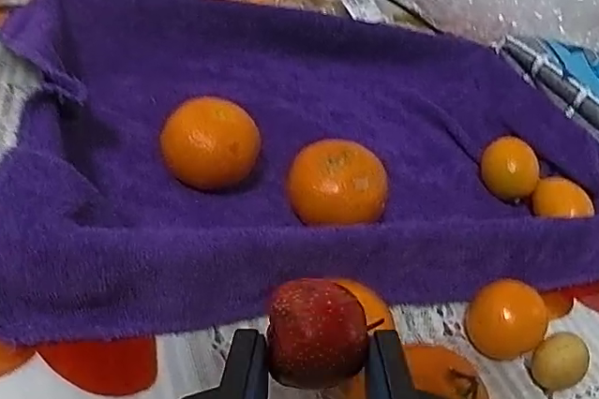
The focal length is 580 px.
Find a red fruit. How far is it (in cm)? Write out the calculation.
Position in the image: (315, 334)
Endpoints: (317, 279), (317, 388)
Size in pixels = 388 - 279 = 109 px
True size ≈ 2.2 cm
Distance = focal length · true size / size in pixels = 580 · 2.2 / 109 = 11.7 cm
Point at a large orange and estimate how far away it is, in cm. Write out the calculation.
Position in the image: (508, 313)
Endpoints: (476, 349), (535, 290)
Size in pixels = √((535 - 476)² + (349 - 290)²) = 83 px
True size ≈ 3.2 cm
Distance = focal length · true size / size in pixels = 580 · 3.2 / 83 = 22.4 cm
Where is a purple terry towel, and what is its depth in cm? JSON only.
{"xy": [91, 245], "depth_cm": 15.0}
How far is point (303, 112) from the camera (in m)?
0.317
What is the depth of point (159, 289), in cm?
16.7
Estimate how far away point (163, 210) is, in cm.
21.9
